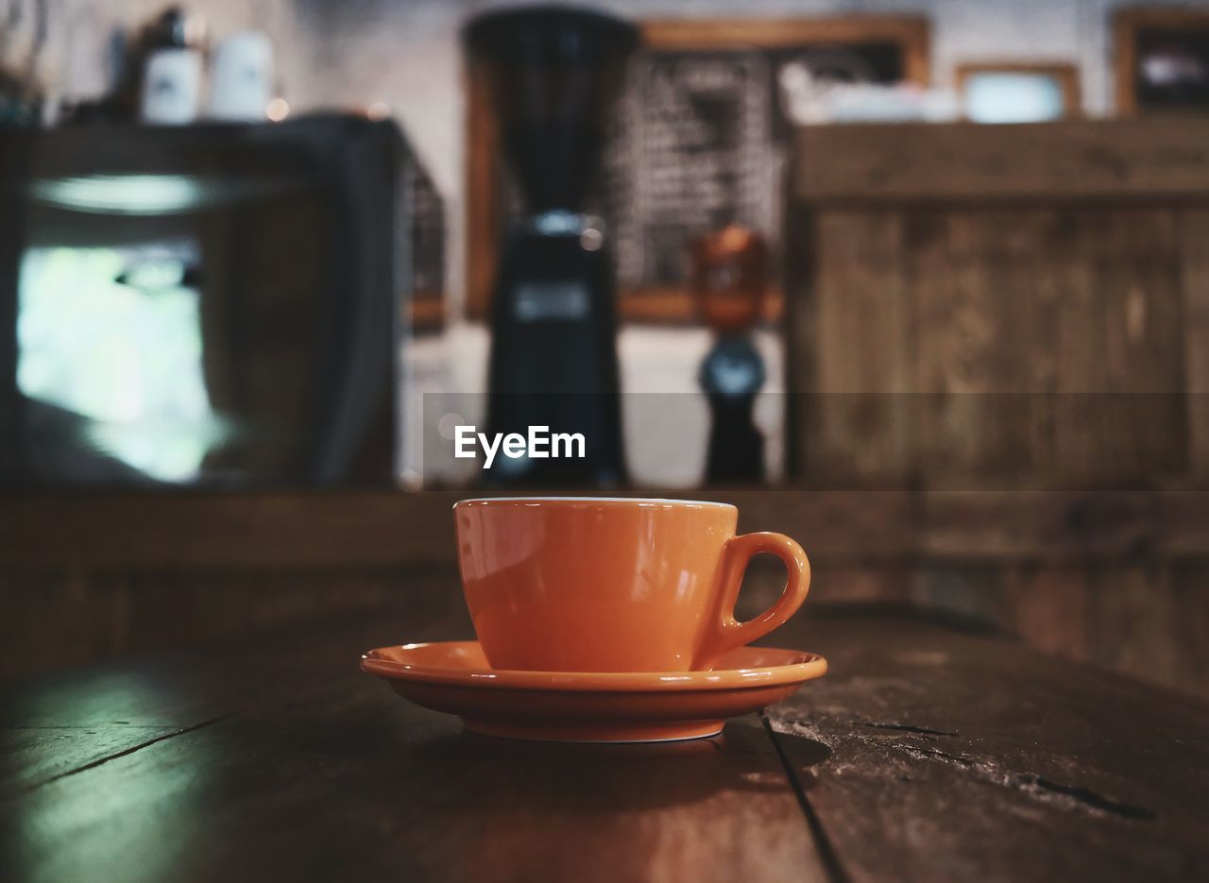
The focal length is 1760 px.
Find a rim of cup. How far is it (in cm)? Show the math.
Pixel: (599, 500)
Endpoints: (453, 503), (732, 503)
Size in the image = 732 - 453 = 279 px
Physical size: about 9.1 cm
Depth = focal length * physical size / size in the image = 1760 * 9.1 / 279 = 57.4 cm
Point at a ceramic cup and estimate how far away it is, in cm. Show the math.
Pixel: (613, 582)
Endpoints: (463, 575), (807, 589)
Size in the image = sqrt((807 - 463)^2 + (589 - 575)^2) = 344 px
Physical size: about 11.4 cm
Depth = focal length * physical size / size in the image = 1760 * 11.4 / 344 = 58.3 cm
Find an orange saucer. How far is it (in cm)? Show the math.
Pixel: (590, 692)
Endpoints: (362, 667), (825, 670)
Size in the image = sqrt((825 - 362)^2 + (670 - 667)^2) = 463 px
Physical size: about 14.4 cm
Depth = focal length * physical size / size in the image = 1760 * 14.4 / 463 = 54.7 cm
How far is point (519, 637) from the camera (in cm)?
58.7
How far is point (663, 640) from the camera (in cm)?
58.9
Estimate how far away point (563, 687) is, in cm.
53.5
